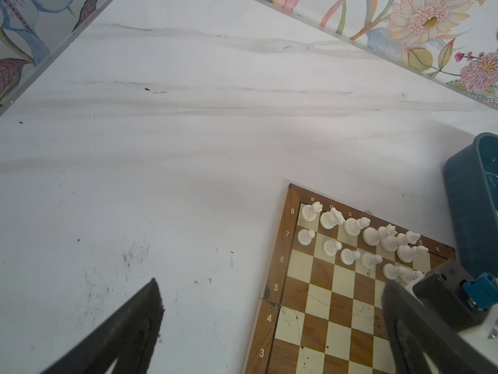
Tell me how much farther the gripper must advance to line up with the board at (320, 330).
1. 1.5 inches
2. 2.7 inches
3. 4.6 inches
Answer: 2.
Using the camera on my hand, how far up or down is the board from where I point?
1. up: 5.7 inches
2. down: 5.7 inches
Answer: 2.
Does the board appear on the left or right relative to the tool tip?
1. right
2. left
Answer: 1.
